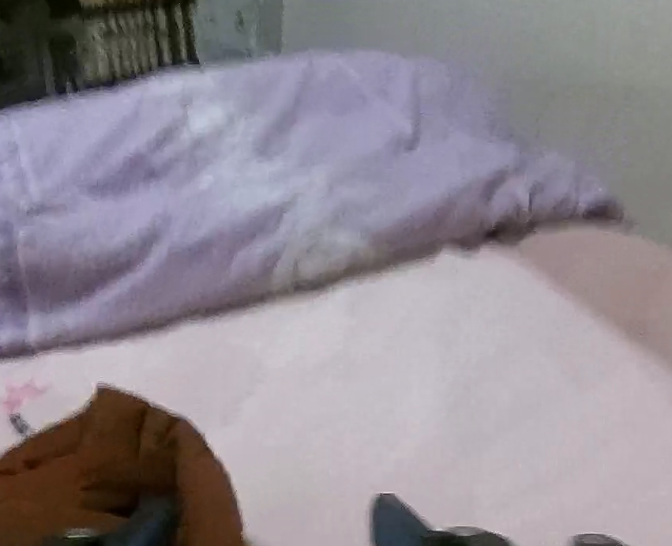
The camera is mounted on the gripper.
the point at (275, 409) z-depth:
28.7 centimeters
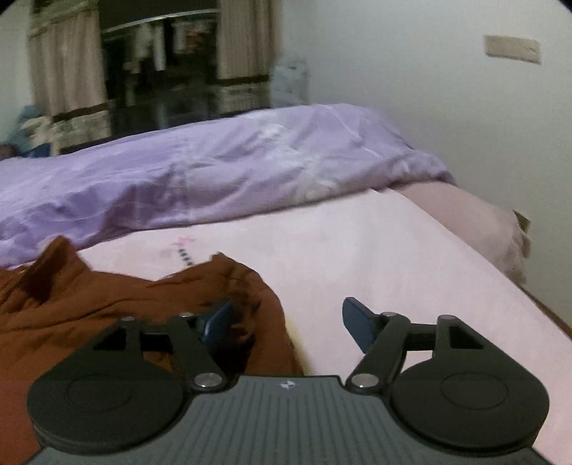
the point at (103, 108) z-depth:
171.6 centimeters
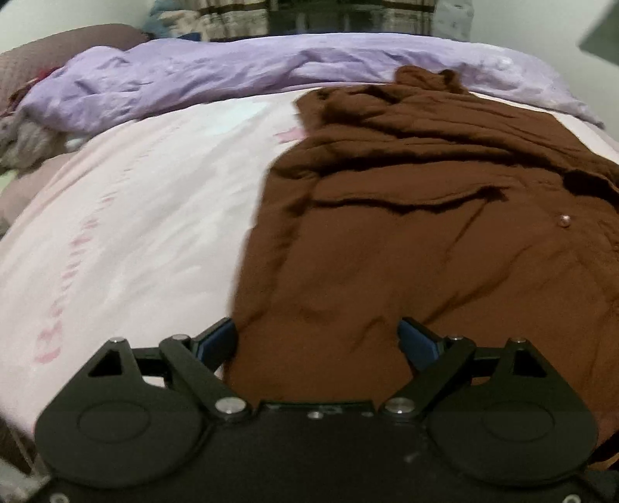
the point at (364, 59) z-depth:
53.7 centimeters
